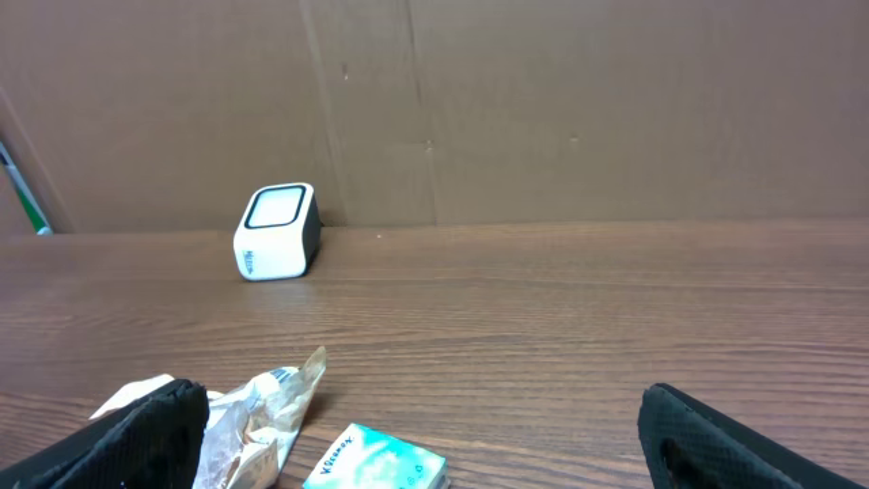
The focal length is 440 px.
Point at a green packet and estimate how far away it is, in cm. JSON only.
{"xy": [370, 461], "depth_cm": 26.5}
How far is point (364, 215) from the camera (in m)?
0.686
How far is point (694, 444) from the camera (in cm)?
7.6
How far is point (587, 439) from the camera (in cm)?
29.3
